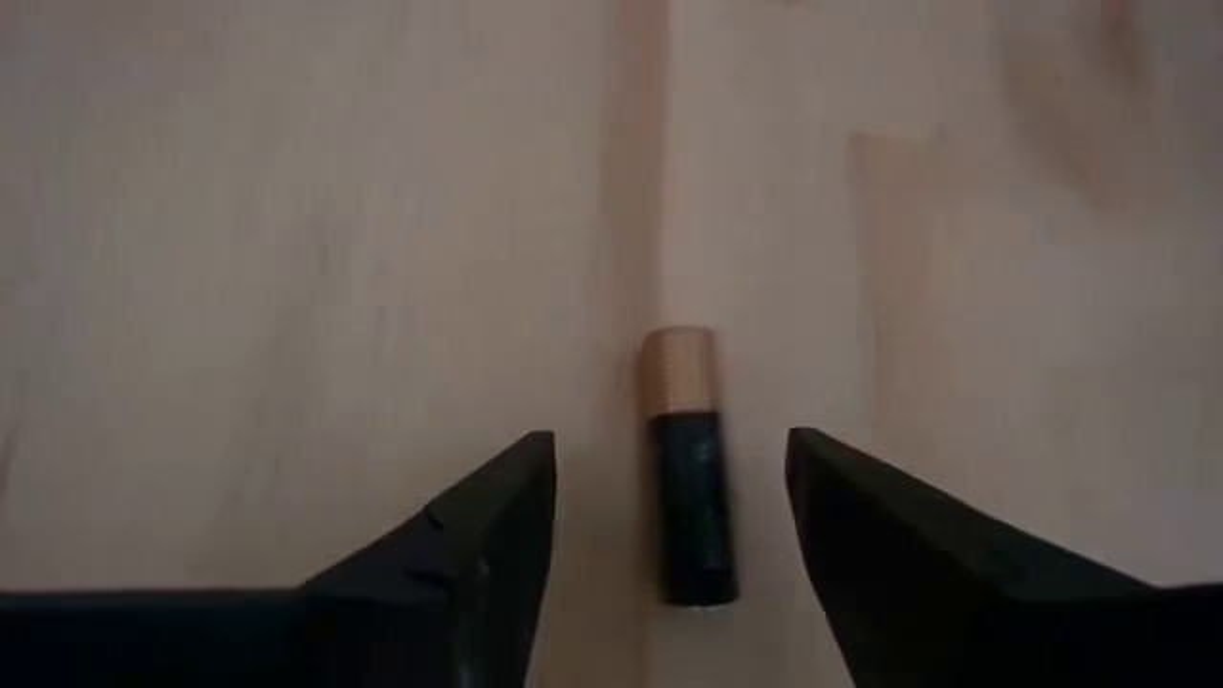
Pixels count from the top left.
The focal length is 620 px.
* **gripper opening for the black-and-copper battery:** 0.012 m
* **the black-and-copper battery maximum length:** 0.048 m
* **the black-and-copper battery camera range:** 0.106 m
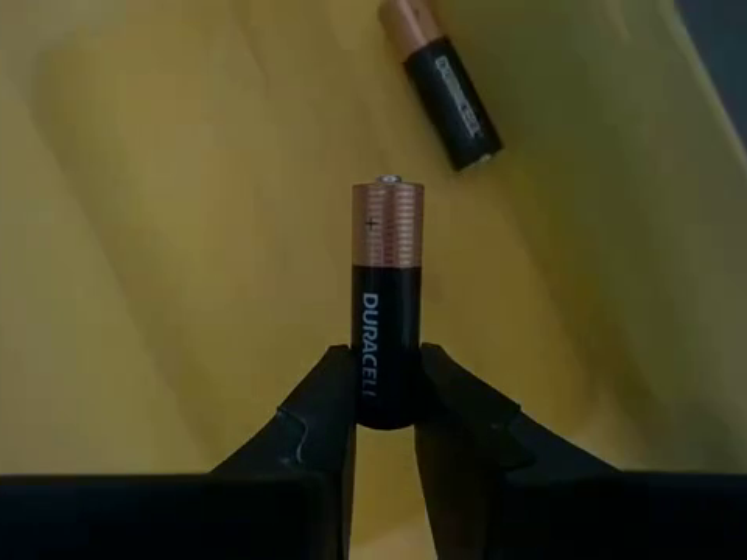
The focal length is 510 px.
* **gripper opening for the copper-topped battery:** 0.012 m
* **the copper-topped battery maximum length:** 0.046 m
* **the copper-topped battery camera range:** 0.091 m
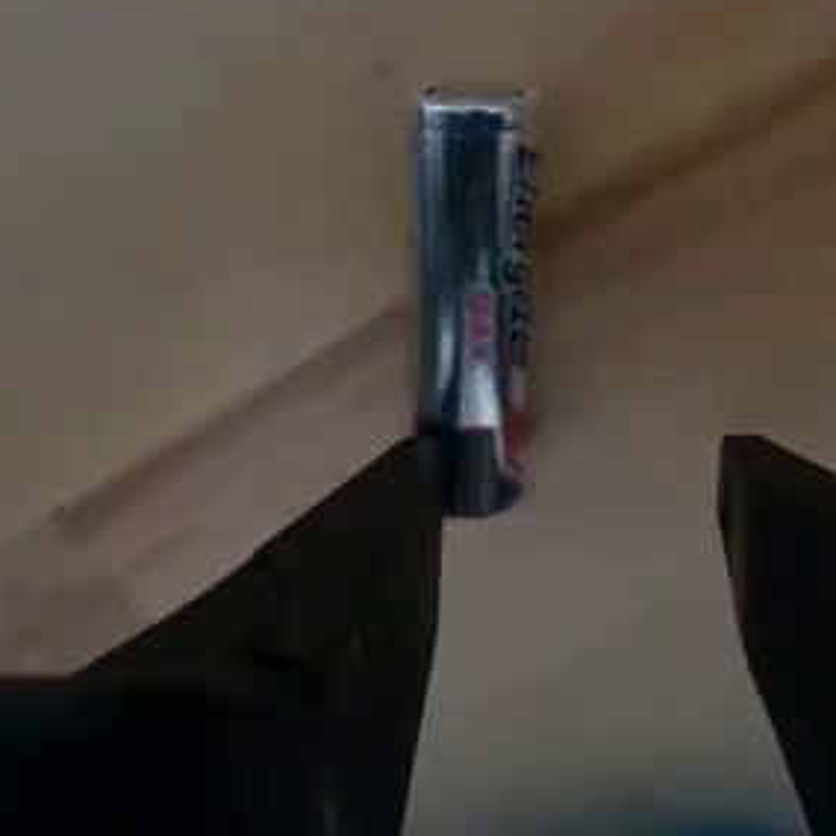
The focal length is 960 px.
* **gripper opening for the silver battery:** 0.013 m
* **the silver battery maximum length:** 0.049 m
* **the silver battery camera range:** 0.103 m
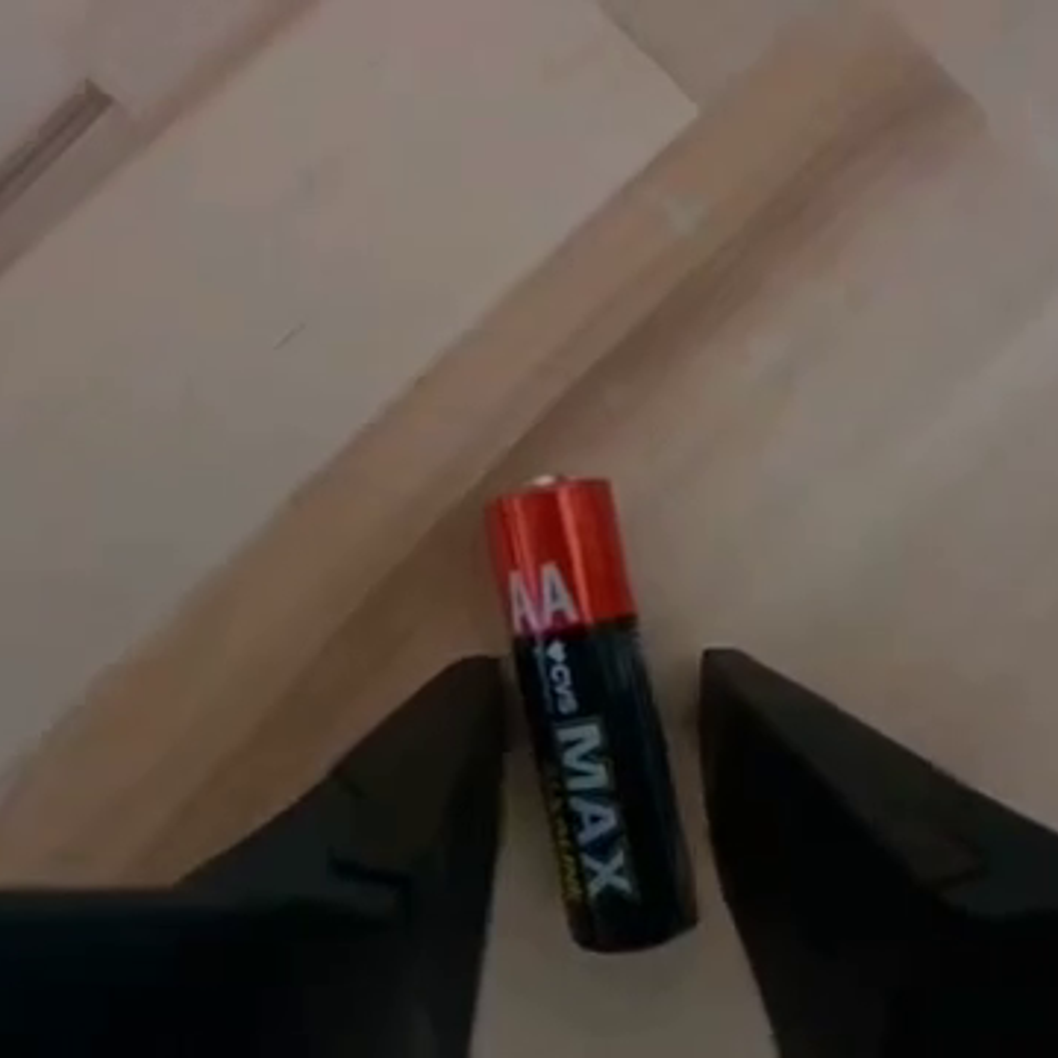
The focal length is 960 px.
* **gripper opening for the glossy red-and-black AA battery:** 0.013 m
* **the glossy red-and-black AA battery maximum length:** 0.049 m
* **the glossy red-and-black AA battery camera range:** 0.098 m
